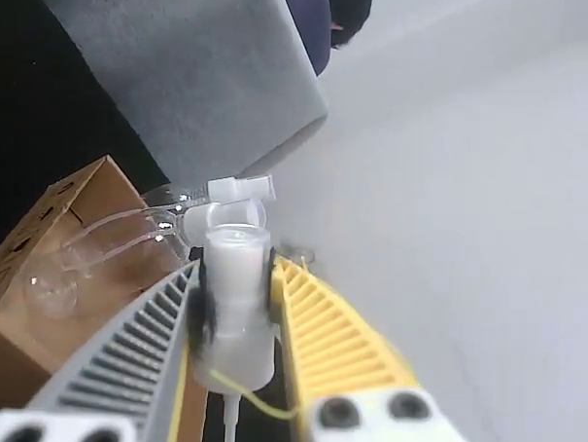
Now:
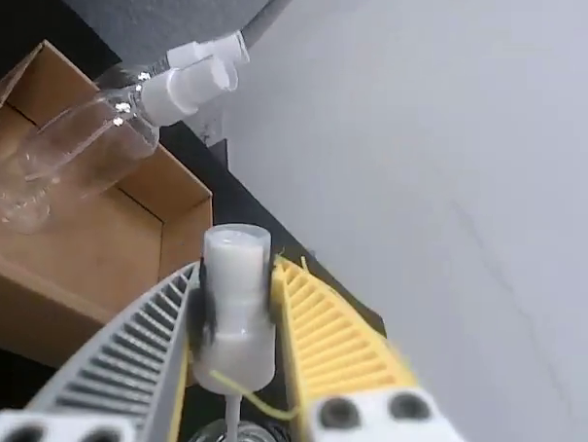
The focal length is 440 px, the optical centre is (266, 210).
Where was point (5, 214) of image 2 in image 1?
[36, 298]
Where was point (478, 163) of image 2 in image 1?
[474, 306]
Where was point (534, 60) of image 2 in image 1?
[530, 218]
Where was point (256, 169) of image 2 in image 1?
hidden
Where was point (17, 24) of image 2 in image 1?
[81, 132]
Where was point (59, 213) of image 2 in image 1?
[82, 304]
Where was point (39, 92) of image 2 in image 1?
[91, 195]
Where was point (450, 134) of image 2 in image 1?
[448, 273]
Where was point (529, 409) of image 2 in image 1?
out of view
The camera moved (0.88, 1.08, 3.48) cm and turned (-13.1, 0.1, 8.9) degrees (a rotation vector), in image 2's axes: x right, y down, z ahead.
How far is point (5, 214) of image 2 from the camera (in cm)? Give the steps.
Same point in image 1: (36, 298)
Lens distortion: small
With the camera's turn undone = (36, 298) rotated by (13.1, -0.1, -8.9) degrees = (50, 230)
Shift in x = 50 - 5 = 45 px
Pixels from centre = 50 - 266 = -216 px
Depth = (focal length * move right - pixels from centre * move ahead) / shift = (440 * 0.88 - (-216) * 3.48) / 45 = (387.2 - (-751.68)) / 45 = 1138.88 / 45 = 25.3 cm
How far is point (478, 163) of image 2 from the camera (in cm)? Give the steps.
Same point in image 1: (474, 306)
Lens distortion: small
With the camera's turn undone = (474, 306) rotated by (13.1, -0.1, -8.9) degrees = (474, 172)
Shift in y = 172 - 163 = 9 px, too small to triangulate
Depth by eye ~ 76.1 cm
